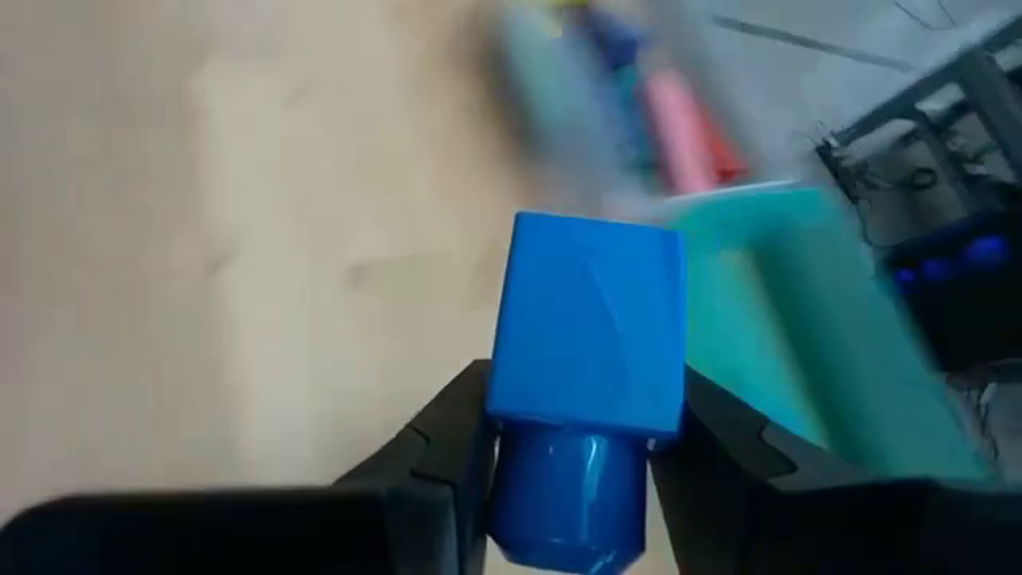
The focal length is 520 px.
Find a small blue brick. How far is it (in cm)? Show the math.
Position in the image: (591, 326)
Edges: (581, 428), (608, 222)
Size in pixels = √((608 - 581)² + (428 - 222)²) = 208 px
Actual size ≈ 3.3 cm
Distance from the camera = focal length · actual size / size in pixels = 520 · 3.3 / 208 = 8.2 cm
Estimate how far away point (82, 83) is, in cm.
19.2
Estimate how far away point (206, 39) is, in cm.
22.1
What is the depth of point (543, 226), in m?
0.085
